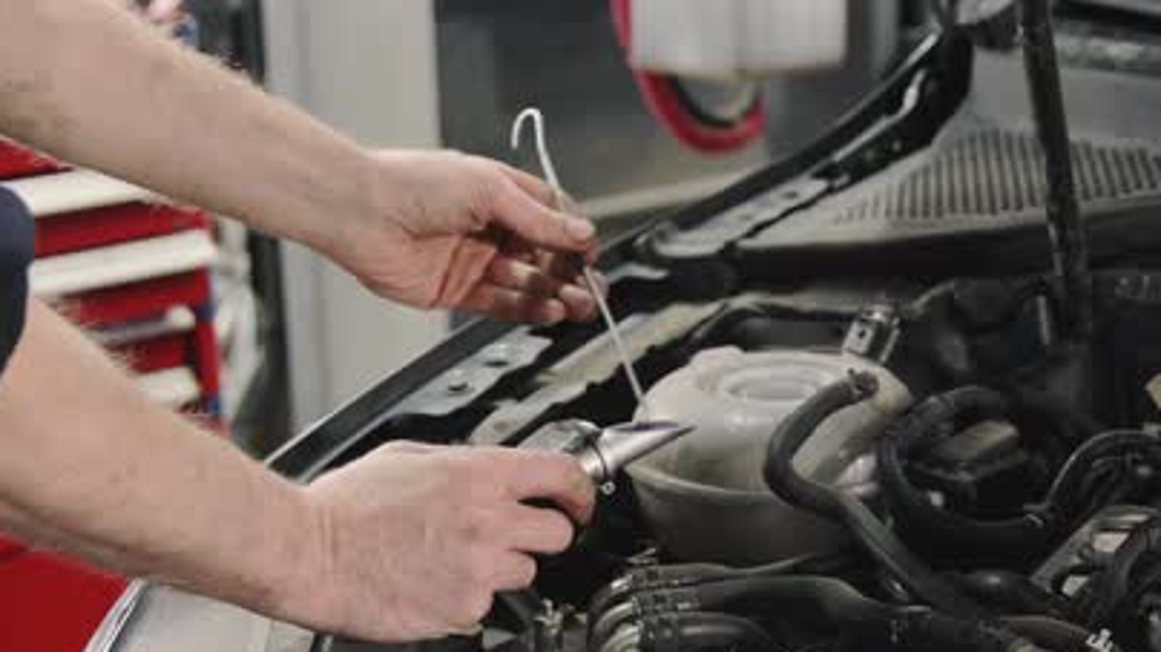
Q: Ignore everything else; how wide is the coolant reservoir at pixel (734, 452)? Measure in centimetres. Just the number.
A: 15.1
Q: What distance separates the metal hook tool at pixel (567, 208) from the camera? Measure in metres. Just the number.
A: 1.653
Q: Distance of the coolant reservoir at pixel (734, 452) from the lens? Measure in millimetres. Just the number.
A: 1528
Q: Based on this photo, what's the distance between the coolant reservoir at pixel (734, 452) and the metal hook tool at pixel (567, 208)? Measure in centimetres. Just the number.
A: 21.3
